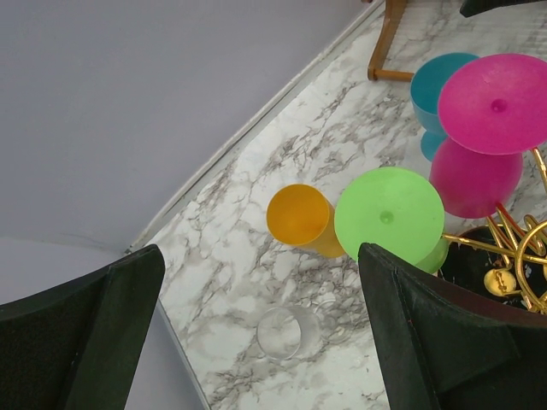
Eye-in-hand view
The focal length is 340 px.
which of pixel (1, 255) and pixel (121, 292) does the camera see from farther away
pixel (1, 255)
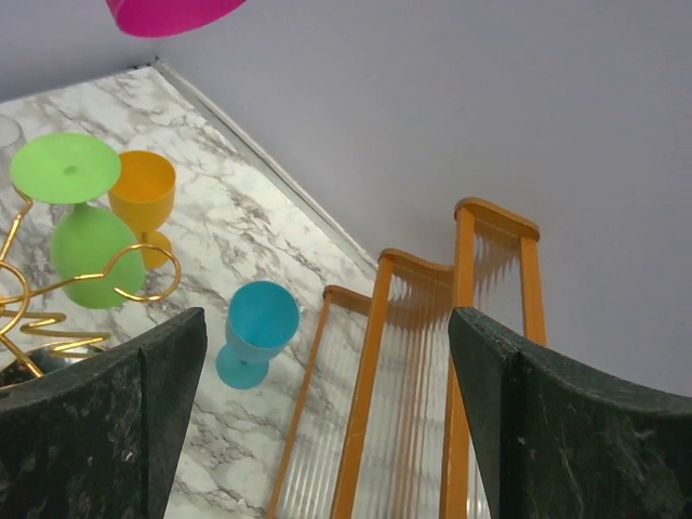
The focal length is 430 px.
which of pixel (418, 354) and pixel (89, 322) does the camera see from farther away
pixel (418, 354)
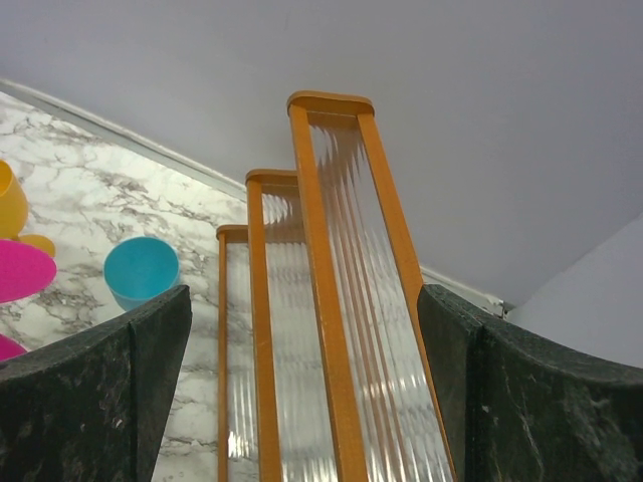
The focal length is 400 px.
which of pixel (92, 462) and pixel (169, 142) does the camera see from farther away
pixel (169, 142)
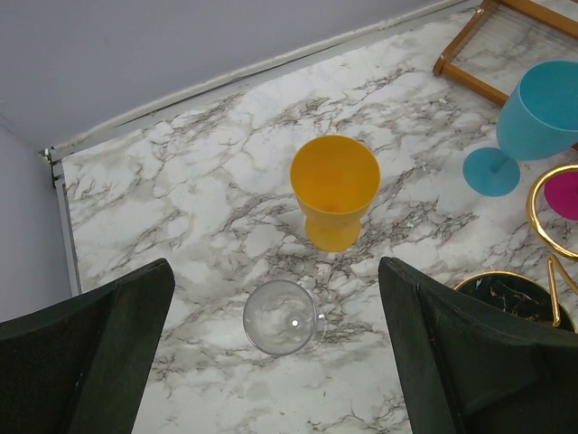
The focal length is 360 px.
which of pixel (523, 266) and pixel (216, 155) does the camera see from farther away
pixel (216, 155)
